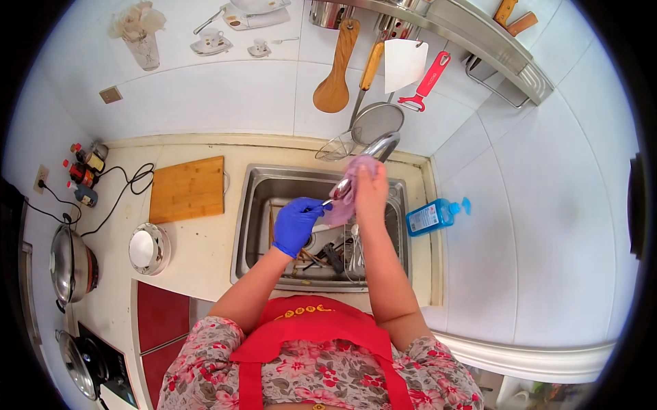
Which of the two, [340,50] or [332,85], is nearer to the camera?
[340,50]

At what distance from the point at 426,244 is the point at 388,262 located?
46.8cm

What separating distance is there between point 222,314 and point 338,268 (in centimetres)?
56.0

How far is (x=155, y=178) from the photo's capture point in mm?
635

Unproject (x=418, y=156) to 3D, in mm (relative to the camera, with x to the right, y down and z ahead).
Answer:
(406, -218, 815)

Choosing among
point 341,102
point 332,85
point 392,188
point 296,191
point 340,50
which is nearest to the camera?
point 340,50

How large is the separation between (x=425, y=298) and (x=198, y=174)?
97.0 cm

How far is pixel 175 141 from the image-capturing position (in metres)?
0.671

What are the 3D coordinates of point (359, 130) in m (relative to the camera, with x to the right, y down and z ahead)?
(0.100, -0.208, 0.541)

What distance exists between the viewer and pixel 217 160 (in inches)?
28.24

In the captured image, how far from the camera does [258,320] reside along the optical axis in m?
0.346

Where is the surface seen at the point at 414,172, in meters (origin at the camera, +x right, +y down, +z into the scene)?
(0.392, -0.149, 0.840)

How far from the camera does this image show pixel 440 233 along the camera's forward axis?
27.55 inches

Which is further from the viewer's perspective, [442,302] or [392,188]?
[392,188]

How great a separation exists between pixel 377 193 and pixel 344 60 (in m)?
0.243

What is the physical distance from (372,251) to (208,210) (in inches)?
22.56

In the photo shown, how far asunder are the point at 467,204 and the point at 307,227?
0.464 meters

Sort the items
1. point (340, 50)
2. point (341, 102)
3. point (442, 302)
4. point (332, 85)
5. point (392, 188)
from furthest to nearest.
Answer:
point (392, 188), point (442, 302), point (341, 102), point (332, 85), point (340, 50)

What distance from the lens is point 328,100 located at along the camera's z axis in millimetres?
389

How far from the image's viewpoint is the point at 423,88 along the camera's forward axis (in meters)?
0.330

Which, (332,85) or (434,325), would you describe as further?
(434,325)

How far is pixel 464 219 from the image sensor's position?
1.880 ft

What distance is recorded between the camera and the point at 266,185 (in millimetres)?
812
